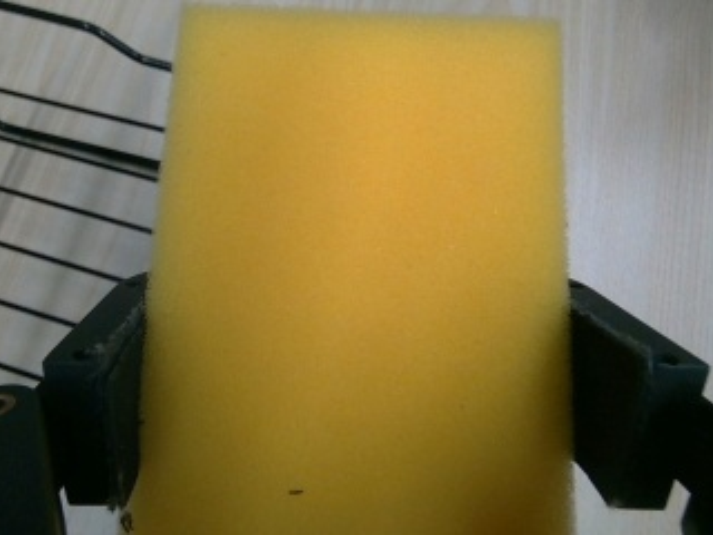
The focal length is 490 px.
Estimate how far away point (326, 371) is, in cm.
7.5
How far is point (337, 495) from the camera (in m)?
0.074
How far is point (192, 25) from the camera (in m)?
0.082
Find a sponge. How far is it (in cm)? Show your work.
Location: (355, 277)
Opposite edges: (152, 271), (564, 271)
Size in pixels = 564 - 152 = 412 px
Real size ≈ 6.8 cm
Distance from the camera = focal length × real size / size in pixels = 490 × 6.8 / 412 = 8.1 cm
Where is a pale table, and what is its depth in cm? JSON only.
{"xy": [678, 146], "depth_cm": 19.6}
